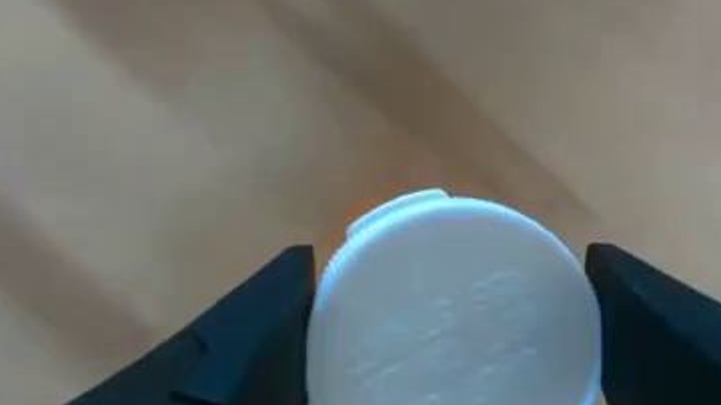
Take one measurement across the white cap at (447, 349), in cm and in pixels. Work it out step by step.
True size ≈ 4.1 cm
Edges: (311, 319), (598, 384)
Size in pixels = √((598 - 311)² + (384 - 319)²) = 294 px
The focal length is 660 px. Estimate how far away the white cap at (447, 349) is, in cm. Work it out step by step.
Distance = focal length · true size / size in pixels = 660 · 4.1 / 294 = 9.2 cm
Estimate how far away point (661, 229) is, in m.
0.17
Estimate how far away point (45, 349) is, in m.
0.16
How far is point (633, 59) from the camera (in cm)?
16.4
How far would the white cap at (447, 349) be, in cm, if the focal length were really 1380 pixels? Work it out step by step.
Distance = focal length · true size / size in pixels = 1380 · 4.1 / 294 = 19.2 cm
